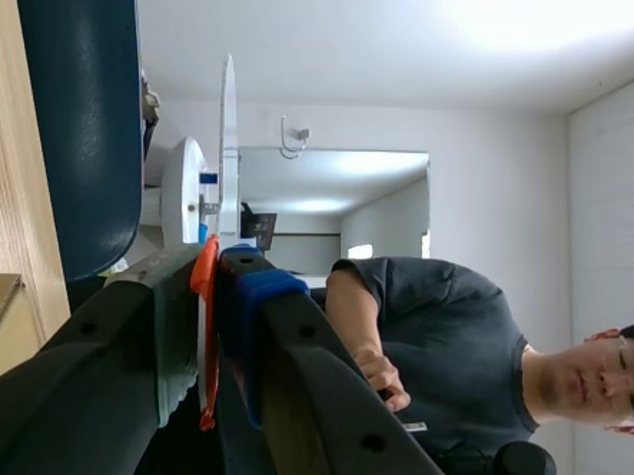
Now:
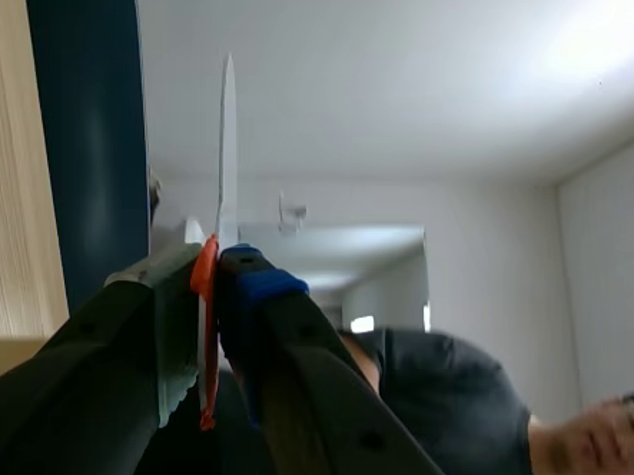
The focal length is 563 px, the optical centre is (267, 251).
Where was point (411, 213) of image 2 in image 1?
[416, 139]
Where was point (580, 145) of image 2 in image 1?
[597, 71]
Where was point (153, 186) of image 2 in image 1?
[150, 105]
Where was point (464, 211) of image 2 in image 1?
[470, 138]
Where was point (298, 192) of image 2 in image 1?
[300, 115]
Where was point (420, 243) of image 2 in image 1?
[423, 170]
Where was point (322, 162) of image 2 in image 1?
[327, 83]
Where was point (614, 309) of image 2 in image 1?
[615, 243]
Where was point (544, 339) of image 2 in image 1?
[542, 271]
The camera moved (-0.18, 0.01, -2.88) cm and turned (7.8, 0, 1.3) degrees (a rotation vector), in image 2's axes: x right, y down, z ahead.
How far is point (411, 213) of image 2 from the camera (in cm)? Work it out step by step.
Match in image 1: (416, 139)
Lens distortion: small
Corrected for the turn = (416, 139) rotated by (-7.8, 0, -1.3) degrees = (412, 214)
Shift in x = 412 − 411 = 1 px, too small to triangulate
Estimated depth ≈ 268.7 cm
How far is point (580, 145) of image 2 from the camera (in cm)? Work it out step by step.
Match in image 1: (597, 71)
Lens distortion: small
Corrected for the turn = (597, 71) rotated by (-7.8, 0, -1.3) degrees = (583, 145)
Shift in x = 583 − 580 = 3 px, too small to triangulate
Estimated depth ≈ 225.1 cm
